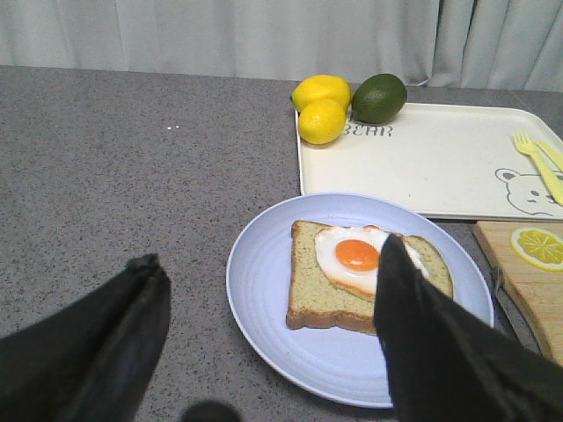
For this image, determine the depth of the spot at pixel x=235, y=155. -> 56.3 centimeters.
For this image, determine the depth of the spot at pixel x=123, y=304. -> 8.5 centimeters.
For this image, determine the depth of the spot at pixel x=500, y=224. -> 46.1 centimeters.
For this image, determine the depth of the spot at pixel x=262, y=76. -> 75.6 centimeters.
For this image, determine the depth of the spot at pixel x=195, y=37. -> 70.5 centimeters.
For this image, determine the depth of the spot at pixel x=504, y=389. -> 6.7 centimeters.
